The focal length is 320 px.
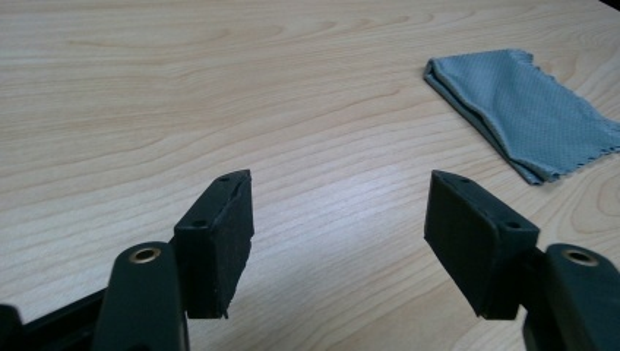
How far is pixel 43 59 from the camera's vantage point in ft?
0.59

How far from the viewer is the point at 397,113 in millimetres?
208

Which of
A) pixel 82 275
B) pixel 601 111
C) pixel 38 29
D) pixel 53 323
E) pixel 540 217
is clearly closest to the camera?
pixel 53 323

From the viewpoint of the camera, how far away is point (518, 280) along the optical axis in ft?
0.22

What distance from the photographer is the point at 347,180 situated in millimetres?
166

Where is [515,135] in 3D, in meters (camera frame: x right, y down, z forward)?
(0.136, -0.027, 0.209)

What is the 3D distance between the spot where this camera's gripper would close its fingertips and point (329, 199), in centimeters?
4.3

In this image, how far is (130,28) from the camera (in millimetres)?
213

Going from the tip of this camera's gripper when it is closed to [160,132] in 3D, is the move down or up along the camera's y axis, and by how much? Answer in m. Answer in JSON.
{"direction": "up", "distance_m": 0.030}

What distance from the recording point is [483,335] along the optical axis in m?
0.13

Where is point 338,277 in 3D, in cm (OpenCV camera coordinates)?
(1.2, 4.2, 13.3)

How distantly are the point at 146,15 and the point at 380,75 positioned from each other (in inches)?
6.86

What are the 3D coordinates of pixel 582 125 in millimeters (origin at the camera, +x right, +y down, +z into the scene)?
(203, -38, 234)

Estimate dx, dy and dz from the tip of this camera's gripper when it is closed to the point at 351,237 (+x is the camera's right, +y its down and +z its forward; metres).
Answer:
(0.009, 0.021, 0.032)

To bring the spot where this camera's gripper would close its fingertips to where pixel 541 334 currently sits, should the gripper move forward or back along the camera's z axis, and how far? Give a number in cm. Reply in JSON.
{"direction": "back", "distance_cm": 5.3}

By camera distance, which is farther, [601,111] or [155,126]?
[601,111]

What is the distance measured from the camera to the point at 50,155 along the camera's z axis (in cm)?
14.3

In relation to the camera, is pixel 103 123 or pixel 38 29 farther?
pixel 38 29

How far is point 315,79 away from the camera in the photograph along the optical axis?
0.21 m

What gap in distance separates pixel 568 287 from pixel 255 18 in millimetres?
260

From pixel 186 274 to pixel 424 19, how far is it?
330mm

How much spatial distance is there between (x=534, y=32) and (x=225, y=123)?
0.35 meters

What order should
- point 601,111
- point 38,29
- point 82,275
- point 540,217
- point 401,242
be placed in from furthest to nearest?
point 601,111 > point 38,29 > point 540,217 > point 401,242 > point 82,275

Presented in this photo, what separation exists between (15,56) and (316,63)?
0.18 meters

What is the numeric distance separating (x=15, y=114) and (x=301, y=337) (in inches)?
6.68

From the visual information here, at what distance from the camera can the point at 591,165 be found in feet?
0.69

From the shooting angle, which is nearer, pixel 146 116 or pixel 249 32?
pixel 146 116
